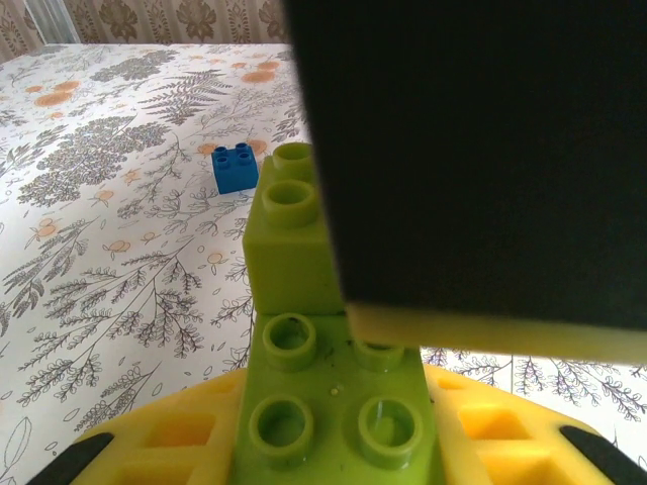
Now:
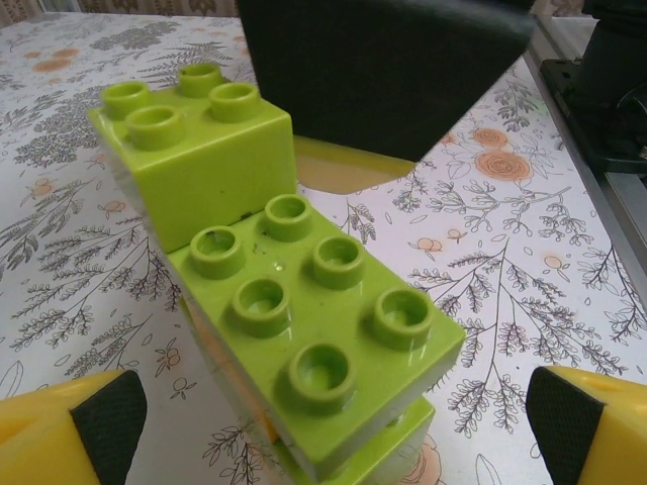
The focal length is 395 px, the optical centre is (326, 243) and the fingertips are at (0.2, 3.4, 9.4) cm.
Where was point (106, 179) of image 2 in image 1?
[110, 217]
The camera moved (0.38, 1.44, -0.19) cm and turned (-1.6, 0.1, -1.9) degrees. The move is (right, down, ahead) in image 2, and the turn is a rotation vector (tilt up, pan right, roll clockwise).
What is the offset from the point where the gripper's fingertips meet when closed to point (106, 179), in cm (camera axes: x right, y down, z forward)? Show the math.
Match in image 1: (110, 217)
Lens distortion: small
Without the rotation = (110, 217) rotated by (1.6, -0.1, 1.9) degrees = (110, 199)
Shift in y = 199 − 179 = 20 px
Pixels from centre = 199 − 243 = -44 px
Depth = (focal length × move down − pixels from centre × move ahead) ÷ shift = (395 × 1.44 − (-44) × (-0.19)) ÷ 20 = (568.8 − 8.36) ÷ 20 = 560.44 ÷ 20 = 28.0 cm
Right of the camera ≈ -15.7 cm
Down from the camera ≈ -4.6 cm
From the fingertips = (right, down, depth) − fingertips = (-15.7, -4.6, 28.0) − (0.2, 3.4, 9.4) = (-15.9, -8.0, 18.6) cm
Between the fingers? no
